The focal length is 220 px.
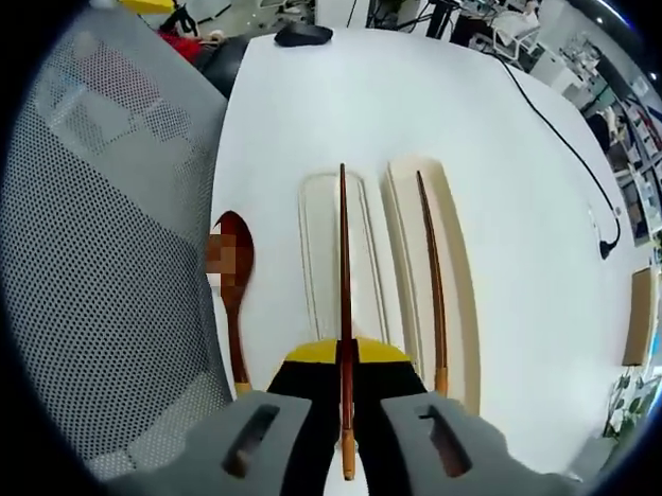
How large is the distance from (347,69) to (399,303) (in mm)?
301

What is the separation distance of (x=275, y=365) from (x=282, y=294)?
5.7cm

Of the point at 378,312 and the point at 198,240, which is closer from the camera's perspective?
the point at 378,312

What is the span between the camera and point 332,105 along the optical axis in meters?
0.216

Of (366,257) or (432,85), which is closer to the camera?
(366,257)

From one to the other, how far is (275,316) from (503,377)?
8.86 inches

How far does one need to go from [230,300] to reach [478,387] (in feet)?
0.689

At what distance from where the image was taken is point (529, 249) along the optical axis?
0.176m

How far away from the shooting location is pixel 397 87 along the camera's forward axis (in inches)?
9.03

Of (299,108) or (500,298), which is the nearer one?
(500,298)

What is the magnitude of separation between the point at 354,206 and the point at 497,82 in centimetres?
44.7

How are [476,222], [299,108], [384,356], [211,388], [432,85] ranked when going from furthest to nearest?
[432,85] → [299,108] → [476,222] → [211,388] → [384,356]

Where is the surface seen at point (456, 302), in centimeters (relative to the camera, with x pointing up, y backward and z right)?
(-4.4, -15.3, 9.8)

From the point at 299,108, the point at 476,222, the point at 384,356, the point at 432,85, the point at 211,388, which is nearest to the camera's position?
the point at 384,356

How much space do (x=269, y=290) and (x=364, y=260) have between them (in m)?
0.077

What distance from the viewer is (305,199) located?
18.4 cm

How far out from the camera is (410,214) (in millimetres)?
176

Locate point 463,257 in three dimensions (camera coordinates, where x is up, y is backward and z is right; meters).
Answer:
(-0.008, -0.153, 0.102)

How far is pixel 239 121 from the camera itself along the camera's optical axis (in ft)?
0.690

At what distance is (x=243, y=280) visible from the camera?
0.160 metres

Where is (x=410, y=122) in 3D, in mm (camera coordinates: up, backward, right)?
(141, -212, 88)

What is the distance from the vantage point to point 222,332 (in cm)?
15.5

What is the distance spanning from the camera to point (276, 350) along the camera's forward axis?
0.155 m
